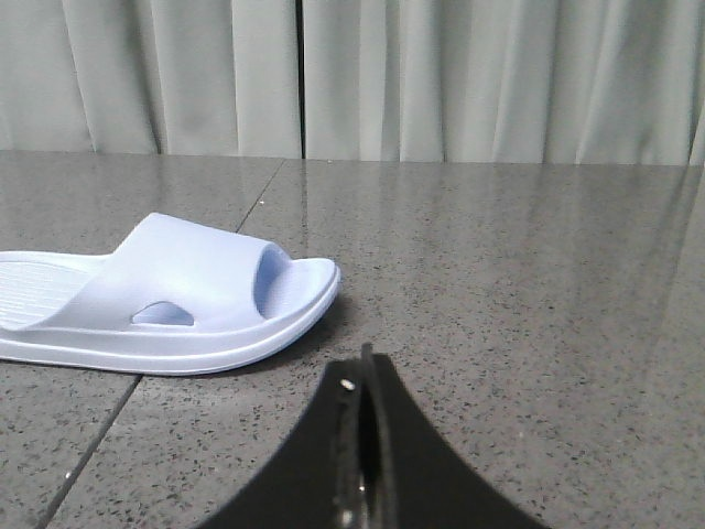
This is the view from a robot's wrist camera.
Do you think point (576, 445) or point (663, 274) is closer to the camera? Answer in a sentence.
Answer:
Of point (576, 445) and point (663, 274), nearest the camera position is point (576, 445).
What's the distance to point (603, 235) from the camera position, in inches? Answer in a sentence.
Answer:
Seen from the camera, point (603, 235) lies at a depth of 19in.
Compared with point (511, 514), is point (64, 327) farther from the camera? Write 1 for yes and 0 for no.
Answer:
1
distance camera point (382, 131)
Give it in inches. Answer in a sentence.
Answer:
The distance between the lens and point (382, 131) is 28in.
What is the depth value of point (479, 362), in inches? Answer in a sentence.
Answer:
The distance from the camera to point (479, 362) is 12in.
